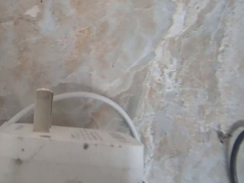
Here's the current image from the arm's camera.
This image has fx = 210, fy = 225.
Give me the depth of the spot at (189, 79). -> 5.7 inches.
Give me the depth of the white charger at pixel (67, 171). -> 2.9 inches.
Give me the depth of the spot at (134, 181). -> 3.2 inches.
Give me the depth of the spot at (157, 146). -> 5.3 inches.
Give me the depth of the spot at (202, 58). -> 5.8 inches.
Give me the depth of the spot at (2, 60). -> 3.8 inches.
